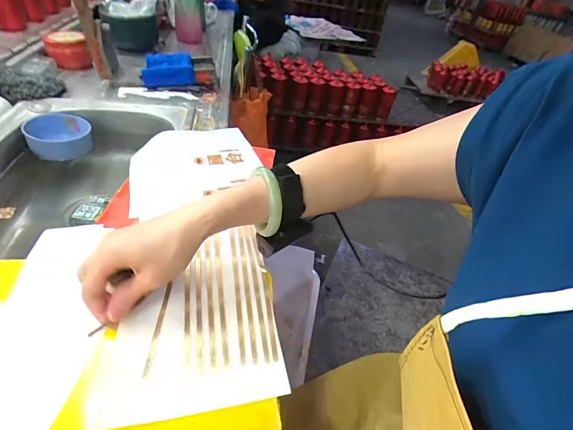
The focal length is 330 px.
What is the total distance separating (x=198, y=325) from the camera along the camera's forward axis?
347 millimetres

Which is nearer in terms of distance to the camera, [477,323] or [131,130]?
[477,323]

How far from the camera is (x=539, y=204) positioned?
0.20 meters

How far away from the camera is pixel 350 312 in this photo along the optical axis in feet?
3.59

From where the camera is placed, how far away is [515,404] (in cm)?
16.1

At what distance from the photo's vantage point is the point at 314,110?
69.27 inches

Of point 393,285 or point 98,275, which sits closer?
point 98,275

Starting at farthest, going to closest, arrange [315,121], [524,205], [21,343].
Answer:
[315,121]
[21,343]
[524,205]

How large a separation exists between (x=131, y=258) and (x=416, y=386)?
0.25 metres

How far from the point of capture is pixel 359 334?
104.2cm

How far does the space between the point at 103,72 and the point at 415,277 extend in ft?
3.91

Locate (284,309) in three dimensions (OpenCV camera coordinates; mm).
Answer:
(-6, 301, 1035)

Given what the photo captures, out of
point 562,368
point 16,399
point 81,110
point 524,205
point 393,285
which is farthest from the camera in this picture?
point 393,285

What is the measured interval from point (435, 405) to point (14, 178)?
69.8 cm

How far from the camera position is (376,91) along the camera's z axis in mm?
1972

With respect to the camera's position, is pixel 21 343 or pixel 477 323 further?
pixel 21 343

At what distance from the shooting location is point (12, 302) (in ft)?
1.11

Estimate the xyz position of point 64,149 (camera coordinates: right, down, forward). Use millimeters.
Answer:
(-433, -127, 634)

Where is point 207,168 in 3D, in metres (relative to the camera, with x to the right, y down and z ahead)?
(-0.137, -0.081, 0.562)

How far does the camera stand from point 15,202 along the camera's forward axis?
0.55 m

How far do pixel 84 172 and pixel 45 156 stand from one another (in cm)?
6.9

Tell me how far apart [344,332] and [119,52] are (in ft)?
3.65

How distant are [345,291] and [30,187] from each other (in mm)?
946
